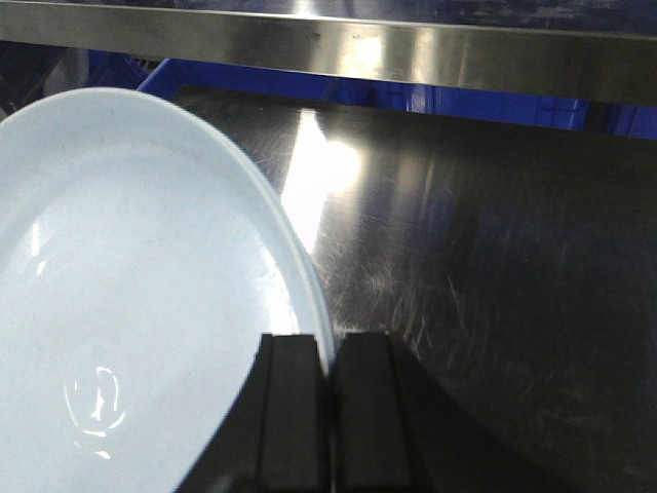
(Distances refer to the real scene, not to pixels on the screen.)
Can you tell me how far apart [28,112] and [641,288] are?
1.191ft

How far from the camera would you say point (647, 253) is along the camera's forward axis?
14.07 inches

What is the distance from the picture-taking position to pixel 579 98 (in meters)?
0.397

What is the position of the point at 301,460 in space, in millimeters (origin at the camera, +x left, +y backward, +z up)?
(4, -76, -34)

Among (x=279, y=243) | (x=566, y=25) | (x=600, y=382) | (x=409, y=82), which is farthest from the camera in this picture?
(x=409, y=82)

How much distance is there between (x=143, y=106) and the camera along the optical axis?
6.13 inches

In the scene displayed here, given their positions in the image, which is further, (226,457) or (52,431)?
(52,431)

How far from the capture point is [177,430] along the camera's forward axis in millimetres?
153

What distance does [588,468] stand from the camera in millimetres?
283

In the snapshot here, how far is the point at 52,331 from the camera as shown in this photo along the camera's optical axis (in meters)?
0.181

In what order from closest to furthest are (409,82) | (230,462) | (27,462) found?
(230,462) < (27,462) < (409,82)

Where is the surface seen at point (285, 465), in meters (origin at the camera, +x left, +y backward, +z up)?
(0.006, -0.074, -0.034)

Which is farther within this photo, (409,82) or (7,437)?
(409,82)

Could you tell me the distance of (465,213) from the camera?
16.17 inches

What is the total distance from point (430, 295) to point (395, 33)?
0.715ft

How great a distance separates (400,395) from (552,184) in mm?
369

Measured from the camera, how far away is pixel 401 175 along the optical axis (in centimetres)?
45.0

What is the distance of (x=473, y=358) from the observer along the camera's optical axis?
0.336 metres

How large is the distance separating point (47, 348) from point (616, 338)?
0.319 meters

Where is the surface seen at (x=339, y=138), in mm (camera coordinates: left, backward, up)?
(-11, -497, 90)

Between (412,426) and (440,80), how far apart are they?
1.319 feet

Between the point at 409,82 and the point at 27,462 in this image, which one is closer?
the point at 27,462

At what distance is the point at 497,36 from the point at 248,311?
32.8 centimetres
